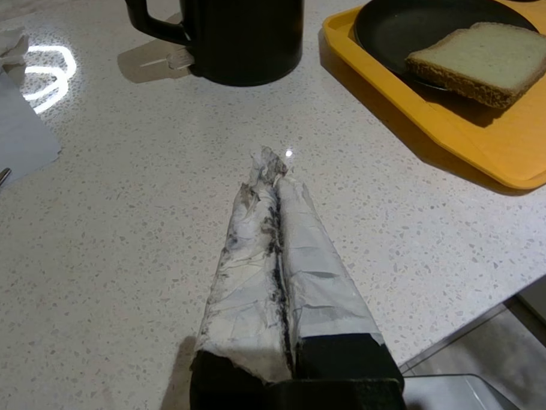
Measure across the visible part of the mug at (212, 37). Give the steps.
Real size ≈ 15.9 cm
Endpoints: (156, 37), (302, 37)
Apparent size = 302 − 156 = 146 px
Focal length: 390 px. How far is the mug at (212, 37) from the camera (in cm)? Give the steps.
Depth = focal length × real size / apparent size = 390 × 15.9 / 146 = 42.5 cm
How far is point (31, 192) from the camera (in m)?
0.38
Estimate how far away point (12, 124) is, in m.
0.44
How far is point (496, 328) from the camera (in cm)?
107.1
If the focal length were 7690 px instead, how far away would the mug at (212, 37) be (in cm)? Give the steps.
Depth = focal length × real size / apparent size = 7690 × 15.9 / 146 = 837.5 cm
